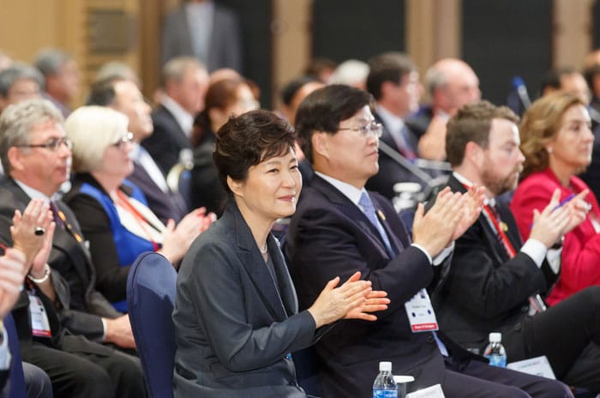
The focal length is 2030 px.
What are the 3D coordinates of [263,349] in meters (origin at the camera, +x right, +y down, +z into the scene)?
(-0.09, 0.39, 5.20)

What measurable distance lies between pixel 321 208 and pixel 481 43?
39.8ft

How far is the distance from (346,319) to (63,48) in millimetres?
11473

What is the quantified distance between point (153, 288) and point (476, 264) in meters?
1.74

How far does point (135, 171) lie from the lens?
9.71 metres

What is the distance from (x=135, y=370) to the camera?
6.98m

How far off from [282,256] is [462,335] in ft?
5.40

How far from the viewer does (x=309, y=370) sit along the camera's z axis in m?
6.42

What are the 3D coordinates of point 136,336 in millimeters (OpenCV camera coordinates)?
(-450, 379, 5591)

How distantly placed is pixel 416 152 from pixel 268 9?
586cm

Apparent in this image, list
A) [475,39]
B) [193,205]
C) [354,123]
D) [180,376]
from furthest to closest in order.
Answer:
[475,39], [193,205], [354,123], [180,376]

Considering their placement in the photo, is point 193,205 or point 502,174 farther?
point 193,205

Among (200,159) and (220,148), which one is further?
(200,159)

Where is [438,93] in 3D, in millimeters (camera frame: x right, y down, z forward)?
(975, -745, 14284)

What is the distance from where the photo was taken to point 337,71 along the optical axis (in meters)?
17.0

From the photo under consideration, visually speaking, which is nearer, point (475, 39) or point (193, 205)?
point (193, 205)

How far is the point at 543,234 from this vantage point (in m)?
7.14

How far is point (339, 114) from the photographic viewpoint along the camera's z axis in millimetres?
6680

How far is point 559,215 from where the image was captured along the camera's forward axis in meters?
7.20

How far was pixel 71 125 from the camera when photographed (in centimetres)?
839

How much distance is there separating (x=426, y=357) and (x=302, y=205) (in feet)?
2.03

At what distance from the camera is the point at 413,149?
1307cm

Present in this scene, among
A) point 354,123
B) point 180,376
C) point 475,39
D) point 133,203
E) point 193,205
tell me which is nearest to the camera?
point 180,376
